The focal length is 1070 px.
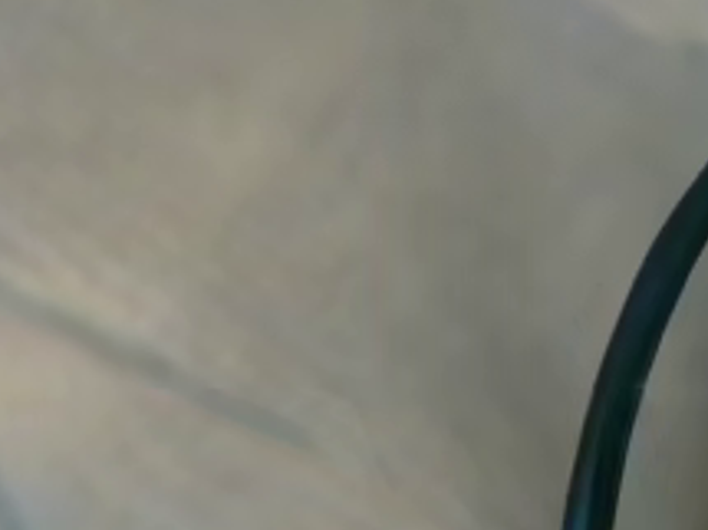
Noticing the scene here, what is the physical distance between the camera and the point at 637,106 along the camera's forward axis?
1.128 feet

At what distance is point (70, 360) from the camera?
0.322 metres

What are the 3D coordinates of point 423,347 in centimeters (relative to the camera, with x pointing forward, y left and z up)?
(31.1, -2.1, -2.4)

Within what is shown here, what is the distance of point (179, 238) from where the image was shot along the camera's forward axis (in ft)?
1.108

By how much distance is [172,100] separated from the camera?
1.191 feet

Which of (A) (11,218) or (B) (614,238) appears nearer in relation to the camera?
(B) (614,238)

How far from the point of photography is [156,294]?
32.9cm

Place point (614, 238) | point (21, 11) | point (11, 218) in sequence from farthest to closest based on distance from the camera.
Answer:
1. point (21, 11)
2. point (11, 218)
3. point (614, 238)

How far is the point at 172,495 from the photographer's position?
0.979 ft

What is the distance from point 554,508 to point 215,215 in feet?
0.447

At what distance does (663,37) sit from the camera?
1.169 feet

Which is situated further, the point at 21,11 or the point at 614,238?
the point at 21,11

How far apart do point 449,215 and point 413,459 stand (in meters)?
0.079

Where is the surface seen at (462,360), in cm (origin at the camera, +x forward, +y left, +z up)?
(30.7, -3.2, -2.8)

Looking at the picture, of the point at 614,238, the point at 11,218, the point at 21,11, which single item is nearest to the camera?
the point at 614,238

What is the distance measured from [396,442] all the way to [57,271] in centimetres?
11.4

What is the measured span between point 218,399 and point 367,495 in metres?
0.051

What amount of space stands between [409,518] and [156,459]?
0.071 meters

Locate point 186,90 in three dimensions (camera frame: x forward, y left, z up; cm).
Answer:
(36.5, 5.1, 5.5)

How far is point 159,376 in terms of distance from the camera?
0.316m

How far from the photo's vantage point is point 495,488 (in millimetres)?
287
